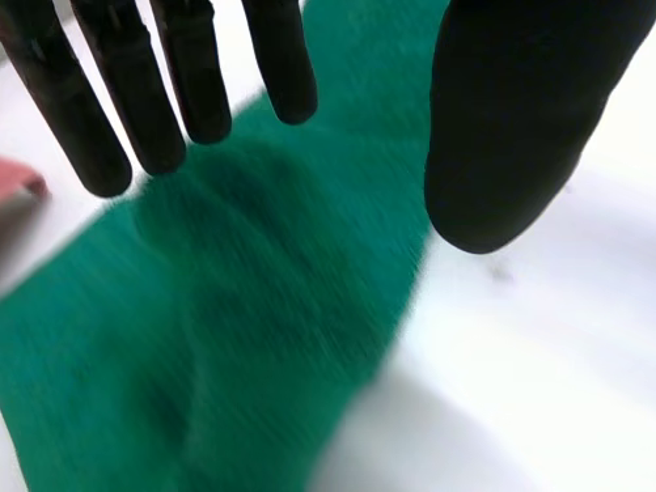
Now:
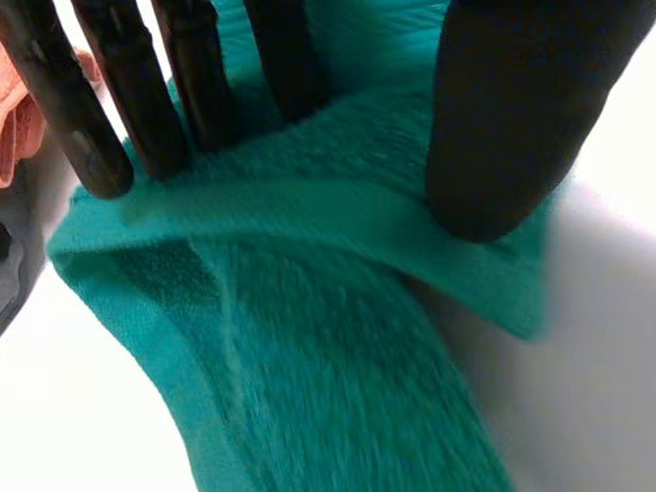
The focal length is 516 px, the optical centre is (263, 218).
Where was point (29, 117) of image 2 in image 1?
out of view
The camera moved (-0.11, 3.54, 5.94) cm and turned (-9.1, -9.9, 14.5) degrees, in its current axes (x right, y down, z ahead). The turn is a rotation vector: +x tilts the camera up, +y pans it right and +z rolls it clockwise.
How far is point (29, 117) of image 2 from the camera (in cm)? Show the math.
Match in image 1: out of view, so can't triangulate
Depth ~ 20.1 cm
